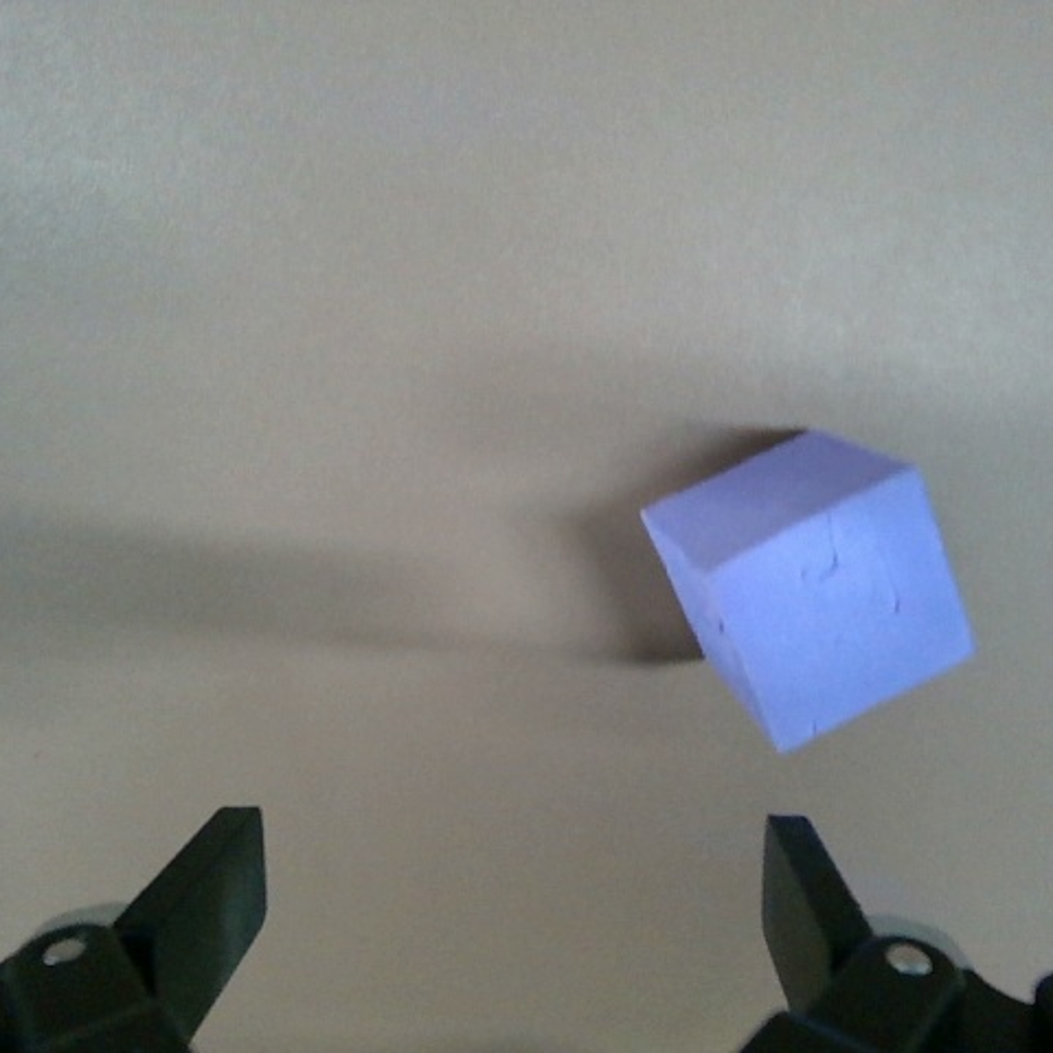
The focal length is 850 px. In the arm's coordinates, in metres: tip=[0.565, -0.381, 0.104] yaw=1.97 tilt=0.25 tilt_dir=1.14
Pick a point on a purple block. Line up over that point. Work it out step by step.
Purple block: at (804, 558)
Where the gripper would land: (475, 642)
Offset right in the image ≈ 0.079 m
Offset up in the image ≈ 0.040 m
Image right, in the arm's axes = (cos(yaw), sin(yaw)) = (cos(1.97), sin(1.97)) = (-0.389, 0.921)
Image up, in the arm's axes = (-sin(yaw), cos(yaw)) = (-0.921, -0.389)
Move = offset right × image right + offset up × image up = 0.079 × (-0.389, 0.921) + 0.040 × (-0.921, -0.389) = (-0.068, 0.057) m
Goal = tip + move = (0.565, -0.381) + (-0.068, 0.057) = (0.497, -0.324) m
Length of the move = √((-0.068)² + 0.057²) = 0.089 m
Lined up already (within 0.02 m)? 0.089 ≥ 0.02, so no
